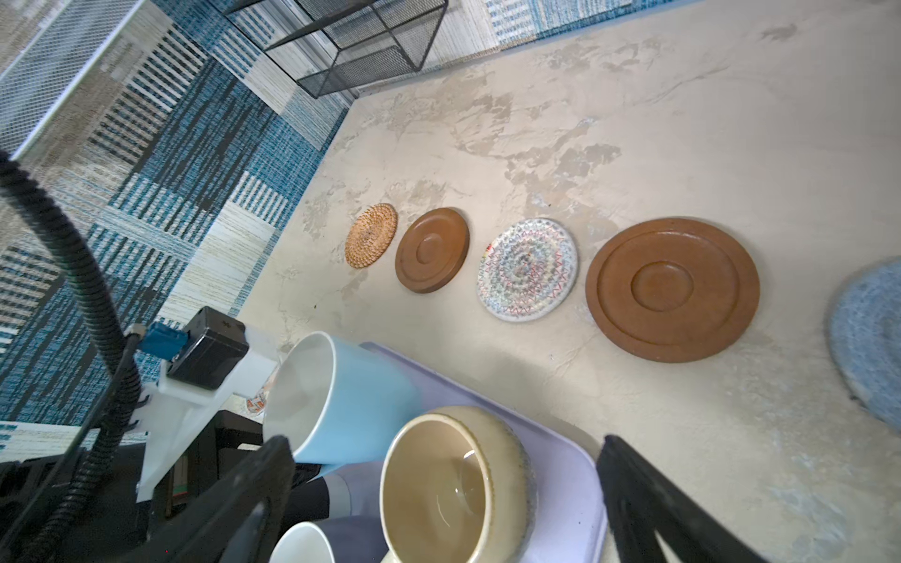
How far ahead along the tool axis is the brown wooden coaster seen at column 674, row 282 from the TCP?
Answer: ~6.2 in
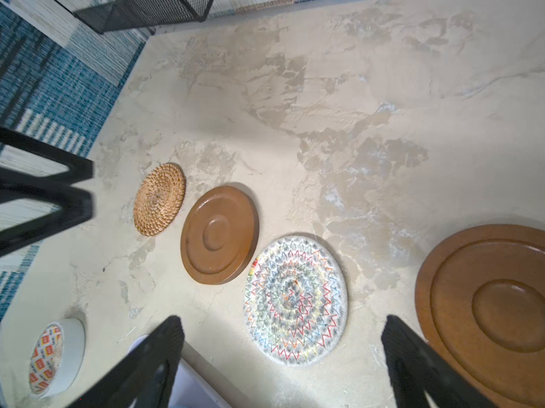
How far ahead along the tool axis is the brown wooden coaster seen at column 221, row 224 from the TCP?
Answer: ~6.9 in
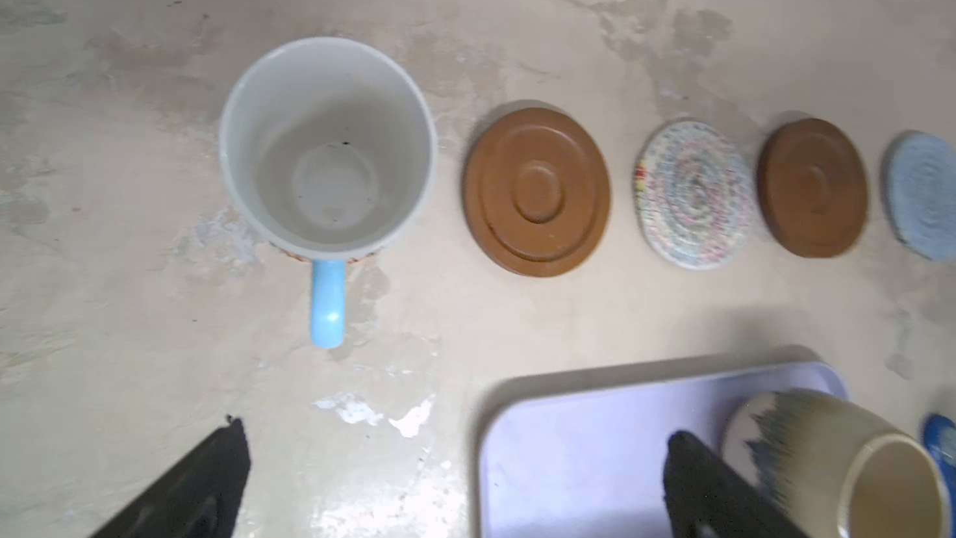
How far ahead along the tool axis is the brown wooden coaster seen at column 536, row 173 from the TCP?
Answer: ~8.5 in
